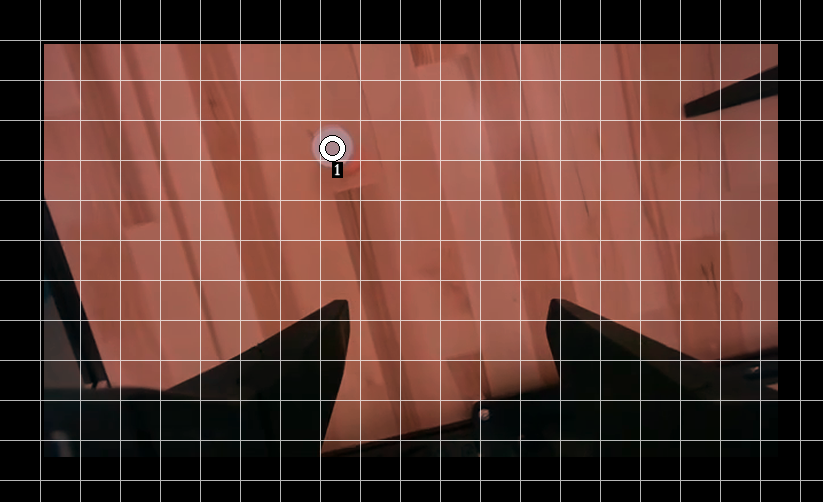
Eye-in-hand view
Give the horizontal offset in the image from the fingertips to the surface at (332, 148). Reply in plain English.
To be in line with the surface at (332, 148), the fingertips should slide 6.5 centimeters to the left.
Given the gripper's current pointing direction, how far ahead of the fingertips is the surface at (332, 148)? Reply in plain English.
The approach depth from the fingertips to the surface at (332, 148) is about 15.2 centimeters.
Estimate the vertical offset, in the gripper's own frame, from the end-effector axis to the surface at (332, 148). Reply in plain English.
In the gripper frame, the vertical correction needed to align with the surface at (332, 148) is 3.5 centimeters up.
